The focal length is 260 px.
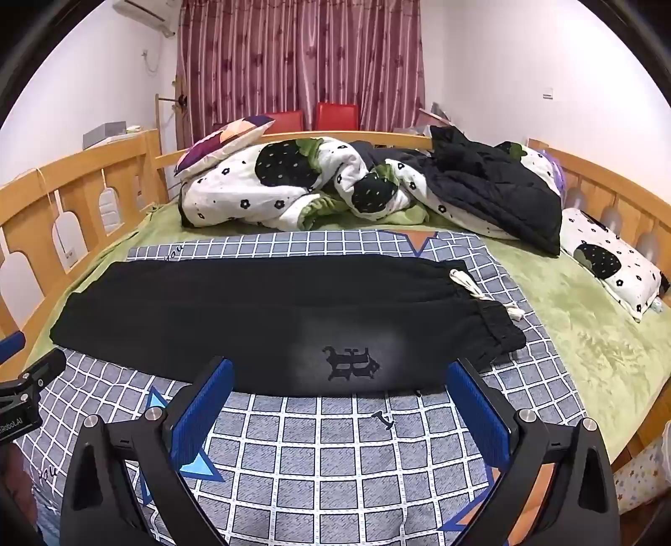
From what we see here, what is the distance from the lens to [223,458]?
0.724 ft

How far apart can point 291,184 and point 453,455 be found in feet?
2.26

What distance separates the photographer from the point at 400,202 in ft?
2.51

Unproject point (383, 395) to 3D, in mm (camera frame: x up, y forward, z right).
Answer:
(-139, 307, 55)

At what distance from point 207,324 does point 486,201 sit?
79.6 cm

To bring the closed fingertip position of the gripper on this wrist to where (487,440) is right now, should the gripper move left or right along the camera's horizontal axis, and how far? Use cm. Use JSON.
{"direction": "right", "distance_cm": 5.0}

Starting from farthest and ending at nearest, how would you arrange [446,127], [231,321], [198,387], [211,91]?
[211,91] → [446,127] → [231,321] → [198,387]

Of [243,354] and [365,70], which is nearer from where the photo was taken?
[243,354]

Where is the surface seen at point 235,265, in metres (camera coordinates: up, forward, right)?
(0.045, 0.541, -0.232)

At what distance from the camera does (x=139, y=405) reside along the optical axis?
255mm

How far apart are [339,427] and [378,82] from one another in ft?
8.63

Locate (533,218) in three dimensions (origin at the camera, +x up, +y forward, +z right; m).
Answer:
(0.209, 0.621, 0.600)

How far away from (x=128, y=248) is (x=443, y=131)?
133.8 centimetres

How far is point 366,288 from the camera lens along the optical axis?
47.9cm

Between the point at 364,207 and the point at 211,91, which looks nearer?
the point at 364,207

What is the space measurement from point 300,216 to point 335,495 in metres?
0.62

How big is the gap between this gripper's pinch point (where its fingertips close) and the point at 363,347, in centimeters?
22.4

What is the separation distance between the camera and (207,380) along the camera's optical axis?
0.265ft

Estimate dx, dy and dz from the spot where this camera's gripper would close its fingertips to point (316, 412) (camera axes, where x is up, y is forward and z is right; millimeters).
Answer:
(-115, 155, -30)

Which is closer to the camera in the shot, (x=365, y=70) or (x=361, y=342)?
(x=361, y=342)

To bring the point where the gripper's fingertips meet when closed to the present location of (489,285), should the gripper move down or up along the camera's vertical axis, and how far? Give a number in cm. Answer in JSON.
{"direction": "up", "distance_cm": 3.8}

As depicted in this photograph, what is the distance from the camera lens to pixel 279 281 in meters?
0.50

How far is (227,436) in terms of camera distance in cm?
24.6

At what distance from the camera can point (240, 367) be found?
0.32 m

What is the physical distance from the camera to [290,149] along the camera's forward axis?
0.64m

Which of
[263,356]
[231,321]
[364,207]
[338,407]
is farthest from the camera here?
[364,207]

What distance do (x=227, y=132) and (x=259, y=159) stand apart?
189 millimetres
